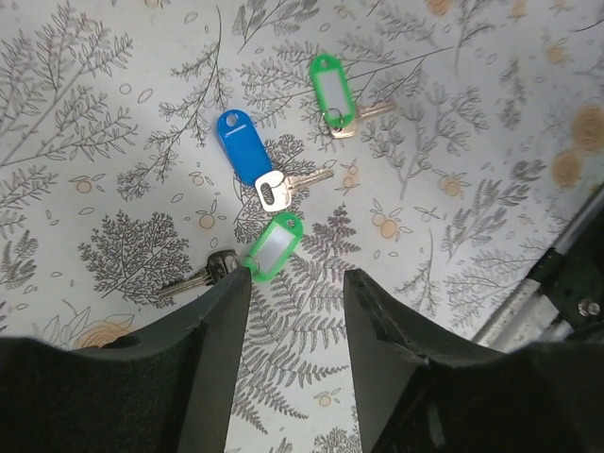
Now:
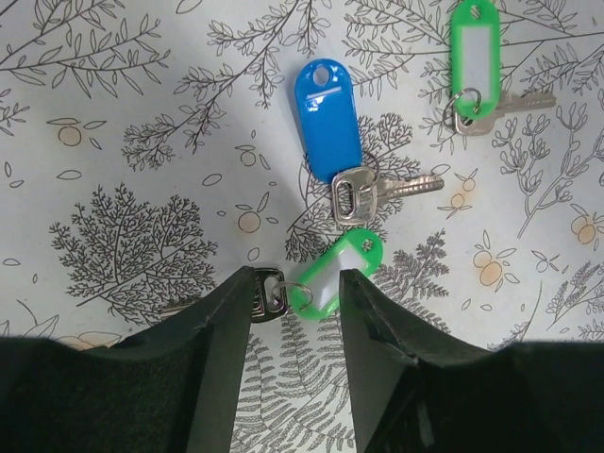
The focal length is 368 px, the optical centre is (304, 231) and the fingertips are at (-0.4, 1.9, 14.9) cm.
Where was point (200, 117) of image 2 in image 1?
[163, 160]
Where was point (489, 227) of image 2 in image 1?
[377, 196]
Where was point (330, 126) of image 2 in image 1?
[245, 150]
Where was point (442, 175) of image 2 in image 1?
[331, 167]
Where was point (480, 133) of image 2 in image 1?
[350, 135]
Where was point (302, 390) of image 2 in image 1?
[270, 338]
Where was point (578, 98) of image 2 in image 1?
[412, 100]
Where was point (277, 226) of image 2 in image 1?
[226, 221]
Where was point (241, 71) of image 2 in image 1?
[183, 128]
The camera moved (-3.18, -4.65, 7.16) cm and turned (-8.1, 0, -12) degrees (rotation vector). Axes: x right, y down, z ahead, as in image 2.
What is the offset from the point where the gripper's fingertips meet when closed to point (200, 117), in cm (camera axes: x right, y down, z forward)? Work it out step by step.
Match in image 1: (163, 160)
Lens distortion: small
Without the rotation = (163, 160) rotated by (8.1, 0, 12) degrees = (181, 75)
Disparity in y = 75 - 117 = -42 px
Pixels from centre = 75 - 231 = -156 px
Depth = (focal length · move down - pixels from centre · move ahead) / disparity = (368 · (-4.65) - (-156) · 7.16) / (-42) = (-1711.2 - (-1116.96)) / (-42) = -594.24 / (-42) = 14.1 cm
Right of the camera = (x - centre x) · depth / focal length = (200 - 304) · 14.1 / 368 = -4.0 cm
Down from the camera = (y - centre y) · depth / focal length = (117 - 231) · 14.1 / 368 = -4.4 cm
From the fingertips = (right, down, depth) - fingertips = (-4.0, -4.4, 14.1) - (-0.4, 1.9, 14.9) = (-3.6, -6.3, -0.8) cm
Between the fingers? no
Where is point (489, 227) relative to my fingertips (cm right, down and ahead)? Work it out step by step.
Match in image 1: (377, 196)
Lens distortion: small
Without the rotation = (377, 196) rotated by (8.1, 0, 12) degrees = (390, 159)
Disparity in x = 390 - 489 = -99 px
Pixels from centre = 390 - 304 = 86 px
Depth = (focal length · move right - pixels from centre · move ahead) / disparity = (368 · (-3.18) - 86 · 7.16) / (-99) = (-1170.24 - 615.76) / (-99) = -1786 / (-99) = 18.0 cm
Right of the camera = (x - centre x) · depth / focal length = (489 - 304) · 18.0 / 368 = 9.0 cm
Down from the camera = (y - centre y) · depth / focal length = (227 - 231) · 18.0 / 368 = -0.2 cm
From the fingertips = (right, down, depth) - fingertips = (9.0, -0.2, 18.0) - (-0.4, 1.9, 14.9) = (9.4, -2.1, 3.1) cm
Between the fingers? no
